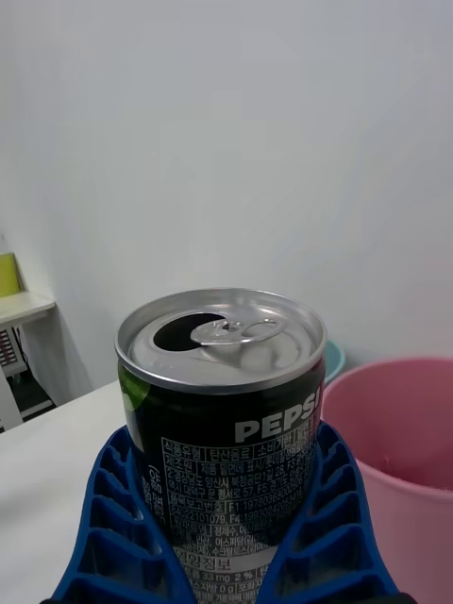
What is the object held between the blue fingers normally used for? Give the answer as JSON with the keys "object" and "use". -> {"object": "drink can", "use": "holding a beverage for drinking"}
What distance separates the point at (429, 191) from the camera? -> 11.8in
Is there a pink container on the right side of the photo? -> Yes, there is a pink container on the right side.
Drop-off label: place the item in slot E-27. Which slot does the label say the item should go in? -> The label says the item should go in slot E-27.
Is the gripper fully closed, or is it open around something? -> The gripper is open around a can, with its blue fingers on either side of it.
